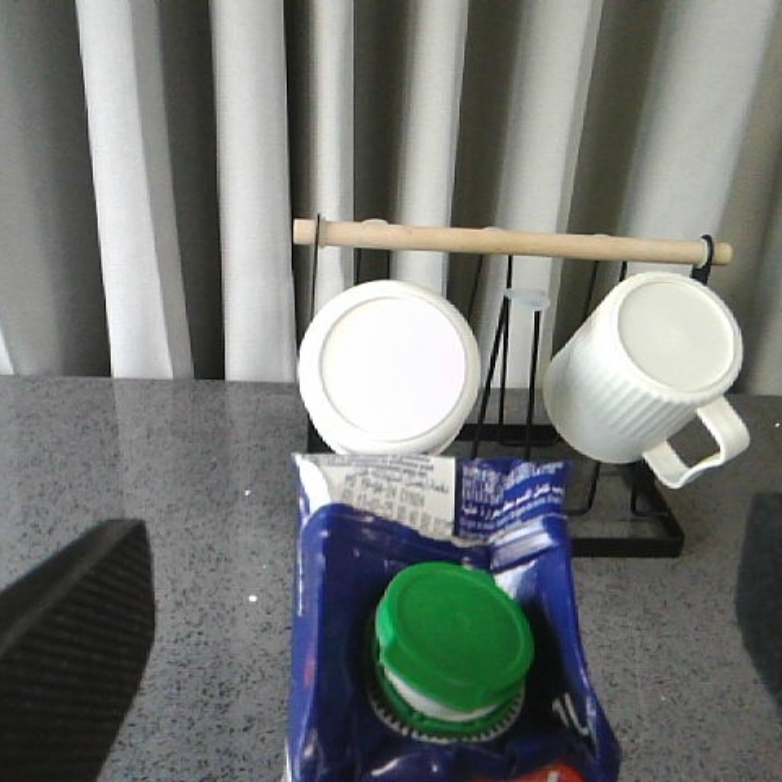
**Determine whether the cup at (654, 359) is wider than 1.8in.**
Yes.

**Quick one: depth of the cup at (654, 359)? Answer in a sentence.**
The cup at (654, 359) lies at roughly 15.5in from the camera.

